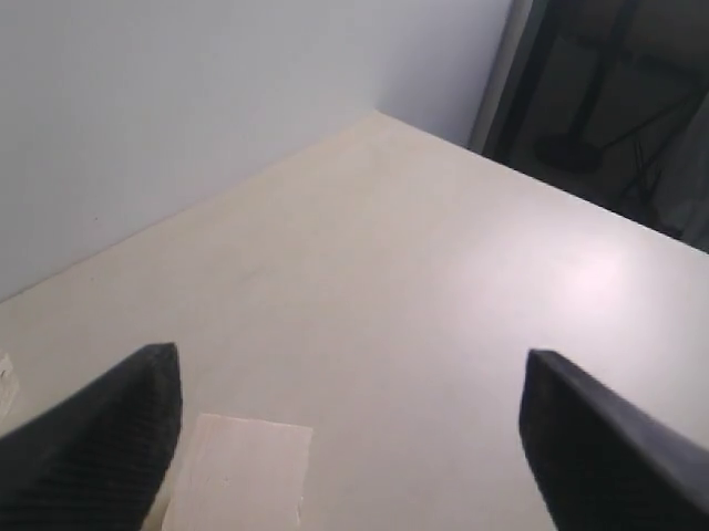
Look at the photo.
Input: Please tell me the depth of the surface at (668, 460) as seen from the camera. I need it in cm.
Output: about 7.6 centimeters
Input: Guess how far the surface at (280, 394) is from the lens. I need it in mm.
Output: about 493 millimeters
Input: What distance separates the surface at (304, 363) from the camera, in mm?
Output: about 524 millimeters
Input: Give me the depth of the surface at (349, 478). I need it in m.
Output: about 0.440 meters
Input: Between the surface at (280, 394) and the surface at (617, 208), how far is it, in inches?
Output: about 82.3 inches
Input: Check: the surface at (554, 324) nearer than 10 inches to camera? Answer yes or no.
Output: no
